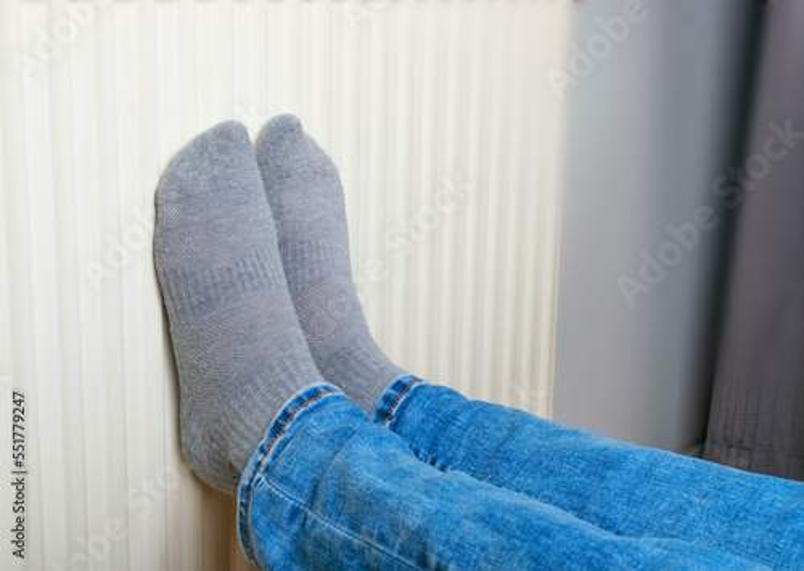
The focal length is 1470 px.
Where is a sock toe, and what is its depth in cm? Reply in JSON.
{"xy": [208, 163], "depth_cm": 97.6}
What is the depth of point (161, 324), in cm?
98.5
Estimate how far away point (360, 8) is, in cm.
105.2
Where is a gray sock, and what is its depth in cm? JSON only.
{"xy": [225, 303], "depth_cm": 99.7}
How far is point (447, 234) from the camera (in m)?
1.17
